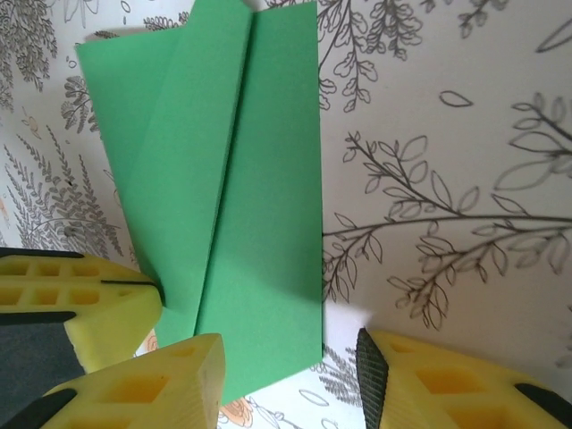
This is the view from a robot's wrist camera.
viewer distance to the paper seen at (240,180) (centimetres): 10
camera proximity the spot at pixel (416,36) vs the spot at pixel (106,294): spot at pixel (416,36)
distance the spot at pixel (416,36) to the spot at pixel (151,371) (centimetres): 8
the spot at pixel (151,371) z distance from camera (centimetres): 7
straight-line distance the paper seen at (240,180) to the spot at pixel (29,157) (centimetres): 16
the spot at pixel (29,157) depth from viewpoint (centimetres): 19
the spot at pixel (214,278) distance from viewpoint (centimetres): 12
